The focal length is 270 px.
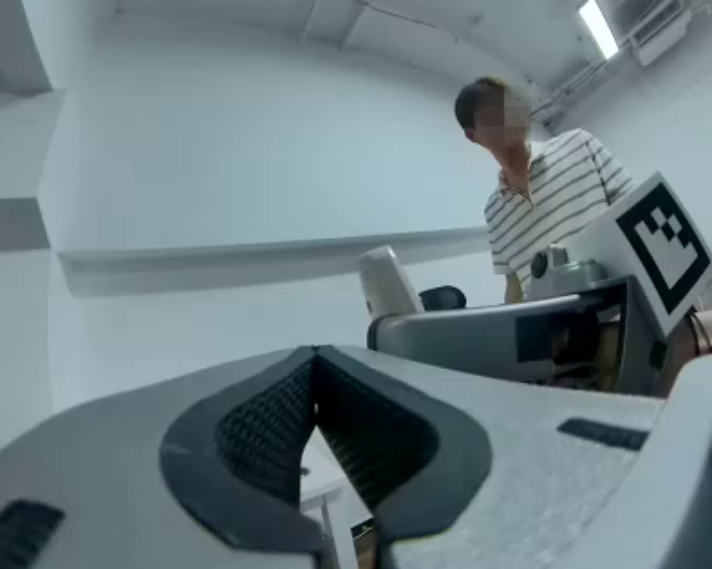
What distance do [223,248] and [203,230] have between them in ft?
0.380

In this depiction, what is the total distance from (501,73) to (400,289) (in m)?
3.673

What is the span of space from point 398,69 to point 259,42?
4.250 ft

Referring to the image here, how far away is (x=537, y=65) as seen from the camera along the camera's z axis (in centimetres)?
240.6

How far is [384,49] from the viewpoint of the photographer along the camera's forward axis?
71.79 inches

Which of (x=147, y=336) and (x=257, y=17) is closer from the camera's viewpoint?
(x=147, y=336)

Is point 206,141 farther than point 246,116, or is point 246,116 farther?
point 246,116

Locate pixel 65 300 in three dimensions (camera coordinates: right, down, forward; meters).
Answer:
(-1.096, 0.141, 0.728)

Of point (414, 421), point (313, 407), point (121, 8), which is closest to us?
point (414, 421)

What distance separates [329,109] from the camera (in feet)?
4.746

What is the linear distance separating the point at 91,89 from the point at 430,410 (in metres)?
1.706

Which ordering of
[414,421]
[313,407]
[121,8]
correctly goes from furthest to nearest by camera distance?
[121,8]
[313,407]
[414,421]

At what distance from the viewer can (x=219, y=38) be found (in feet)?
3.677

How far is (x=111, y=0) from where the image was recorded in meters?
0.642

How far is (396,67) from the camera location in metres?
1.946

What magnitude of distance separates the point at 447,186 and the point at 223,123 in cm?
151.8

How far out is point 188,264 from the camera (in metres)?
1.046

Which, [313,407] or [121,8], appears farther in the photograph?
[121,8]

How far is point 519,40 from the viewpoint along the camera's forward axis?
2007 mm

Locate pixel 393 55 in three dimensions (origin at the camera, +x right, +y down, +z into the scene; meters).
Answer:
(0.418, -2.013, 1.910)

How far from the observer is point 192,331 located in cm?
102.2

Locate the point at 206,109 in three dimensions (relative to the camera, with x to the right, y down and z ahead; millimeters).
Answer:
(-734, -851, 1032)

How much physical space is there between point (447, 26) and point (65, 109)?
2876 millimetres
